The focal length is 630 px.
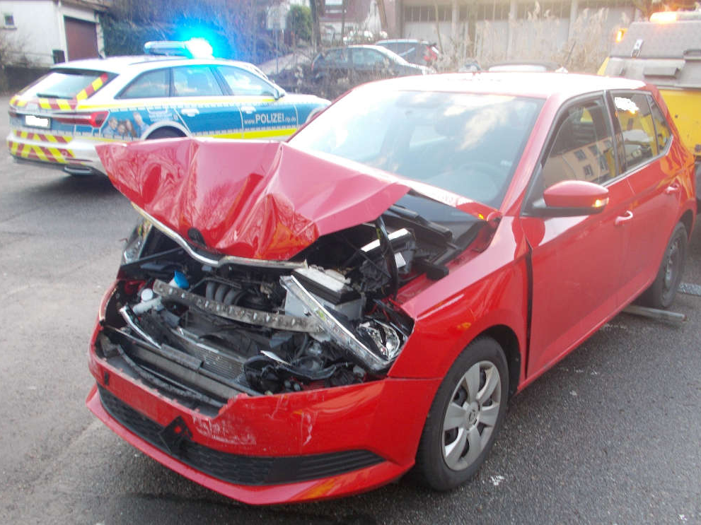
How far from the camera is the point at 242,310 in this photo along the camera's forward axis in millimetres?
2672

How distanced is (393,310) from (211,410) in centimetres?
82

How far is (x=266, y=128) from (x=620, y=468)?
294 inches

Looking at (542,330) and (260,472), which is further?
(542,330)

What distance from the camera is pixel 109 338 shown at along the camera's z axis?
2.96 m

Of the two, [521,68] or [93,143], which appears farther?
[521,68]

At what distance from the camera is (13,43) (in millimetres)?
22524

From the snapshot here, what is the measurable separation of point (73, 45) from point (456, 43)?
59.5 ft

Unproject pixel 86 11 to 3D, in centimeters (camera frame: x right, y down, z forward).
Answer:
(-1065, -1014, 2562)

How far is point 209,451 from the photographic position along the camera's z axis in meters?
2.47

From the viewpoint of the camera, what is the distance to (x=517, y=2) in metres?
25.9

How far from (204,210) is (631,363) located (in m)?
3.00

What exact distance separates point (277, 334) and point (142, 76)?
21.0 feet

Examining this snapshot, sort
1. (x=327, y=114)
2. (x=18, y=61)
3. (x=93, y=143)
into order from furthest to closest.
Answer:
(x=18, y=61) → (x=93, y=143) → (x=327, y=114)

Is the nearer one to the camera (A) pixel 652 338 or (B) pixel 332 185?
(B) pixel 332 185

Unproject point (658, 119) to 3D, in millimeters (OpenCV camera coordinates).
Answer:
(2198, -1021, 4536)

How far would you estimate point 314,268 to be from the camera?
8.83ft

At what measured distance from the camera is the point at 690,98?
6.19 m

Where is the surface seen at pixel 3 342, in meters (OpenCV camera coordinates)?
(-2.31, 0.53, 4.23)

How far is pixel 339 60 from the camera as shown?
14.6 metres

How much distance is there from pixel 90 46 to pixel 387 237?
91.6 ft

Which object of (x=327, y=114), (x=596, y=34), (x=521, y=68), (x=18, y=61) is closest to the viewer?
(x=327, y=114)

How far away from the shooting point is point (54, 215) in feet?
24.1
